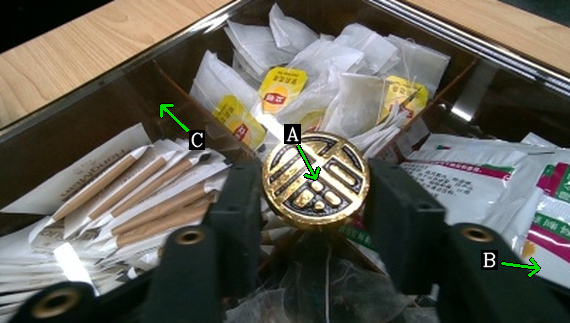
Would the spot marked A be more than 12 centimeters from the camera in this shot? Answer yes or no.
No
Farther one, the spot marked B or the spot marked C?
spot marked C
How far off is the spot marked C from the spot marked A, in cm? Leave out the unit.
12.5
